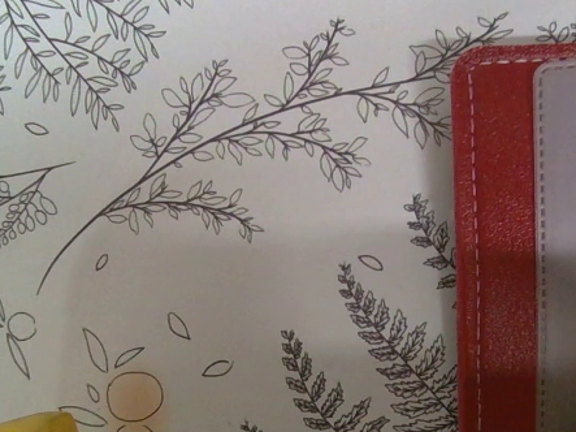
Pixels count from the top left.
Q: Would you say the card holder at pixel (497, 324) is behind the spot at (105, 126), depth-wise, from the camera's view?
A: No
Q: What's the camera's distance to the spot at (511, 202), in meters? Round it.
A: ~0.09 m
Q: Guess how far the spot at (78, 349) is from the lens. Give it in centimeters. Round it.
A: ~11 cm
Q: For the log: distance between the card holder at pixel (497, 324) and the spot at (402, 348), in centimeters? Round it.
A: ~2 cm
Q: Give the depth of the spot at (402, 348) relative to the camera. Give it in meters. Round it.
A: ~0.10 m
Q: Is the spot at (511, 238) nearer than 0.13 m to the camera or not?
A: Yes
